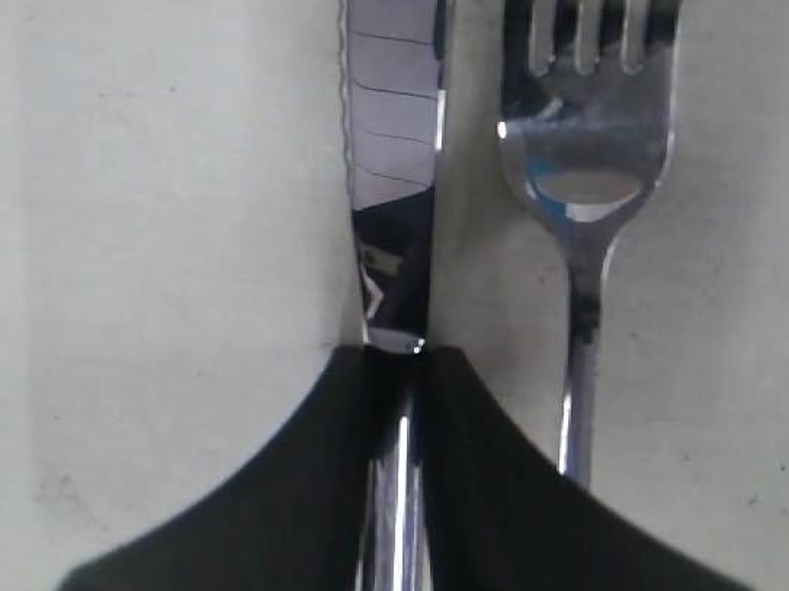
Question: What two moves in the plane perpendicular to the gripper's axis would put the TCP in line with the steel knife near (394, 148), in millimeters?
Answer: 1 millimeter to the right / 45 millimeters up.

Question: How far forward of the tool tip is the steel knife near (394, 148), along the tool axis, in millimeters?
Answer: Roughly 7 millimeters.

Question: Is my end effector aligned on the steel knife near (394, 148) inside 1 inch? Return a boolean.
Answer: false

